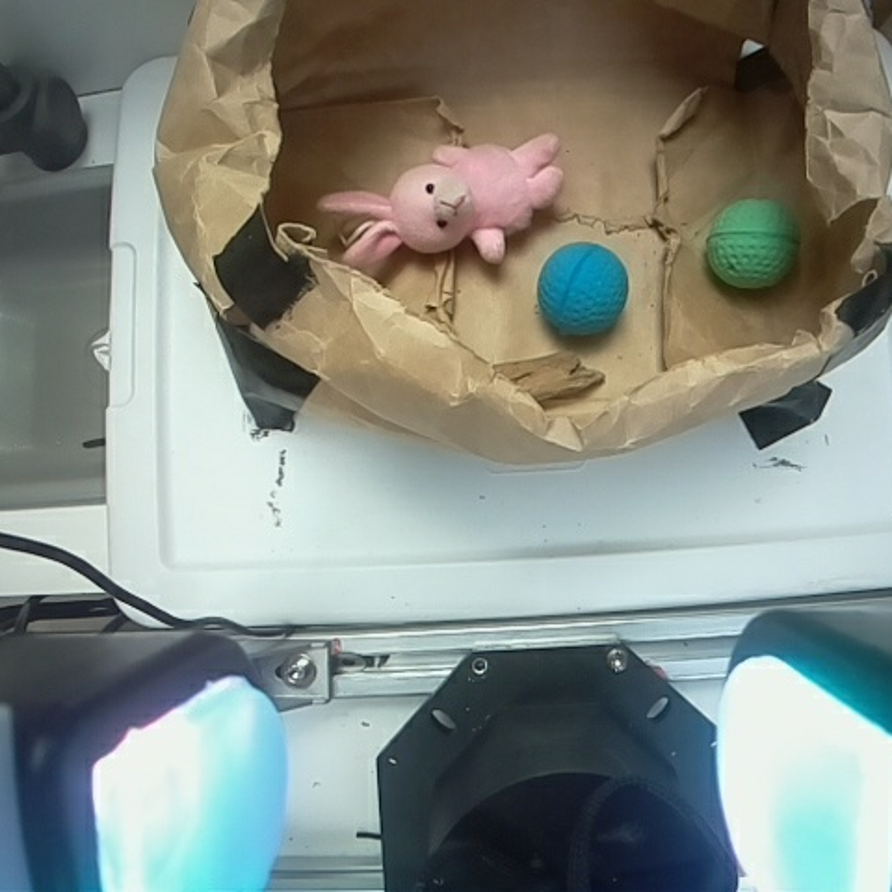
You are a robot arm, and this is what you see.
What's the actual width across the blue ball at (582, 279)? (in centimeters)
Answer: About 3.9 cm.
What's the straight distance from the blue ball at (582, 279) over to the pink bunny at (478, 194)? (in centimeters)
Answer: 5.9 cm
At what distance from the camera does the blue ball at (582, 279) appear? (in centimeters)
Answer: Around 26.1 cm.
If I'm looking through this camera, how far away is the pink bunny at (478, 194)? (in centimeters)
Answer: Roughly 26.4 cm from the viewpoint.
